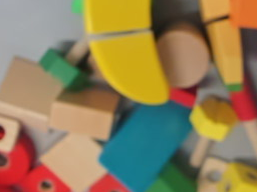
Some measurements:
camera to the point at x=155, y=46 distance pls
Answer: The camera sees the point at x=155, y=46 at a depth of 0.333 meters.
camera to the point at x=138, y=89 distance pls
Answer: The camera sees the point at x=138, y=89 at a depth of 0.338 meters.
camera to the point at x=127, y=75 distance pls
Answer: The camera sees the point at x=127, y=75 at a depth of 0.333 meters.
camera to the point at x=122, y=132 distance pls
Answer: The camera sees the point at x=122, y=132 at a depth of 0.386 meters.
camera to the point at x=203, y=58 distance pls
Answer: The camera sees the point at x=203, y=58 at a depth of 0.353 meters.
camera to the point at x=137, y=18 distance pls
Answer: The camera sees the point at x=137, y=18 at a depth of 0.325 meters.
